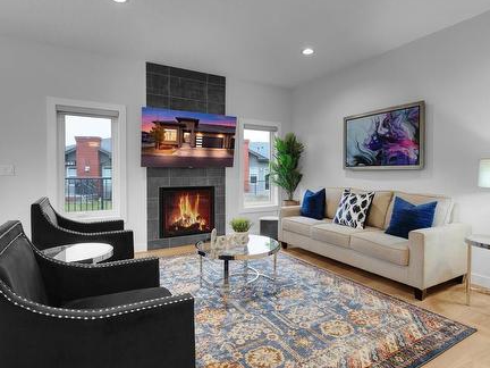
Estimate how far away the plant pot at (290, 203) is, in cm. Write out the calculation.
Opposite edges: (282, 203), (299, 203)
Actual size ≈ 28.9 cm
Apparent size = 299 − 282 = 17 px
Focal length ≈ 310 px
Depth = focal length × actual size ÷ apparent size = 310 × 28.9 ÷ 17 = 527.0 cm
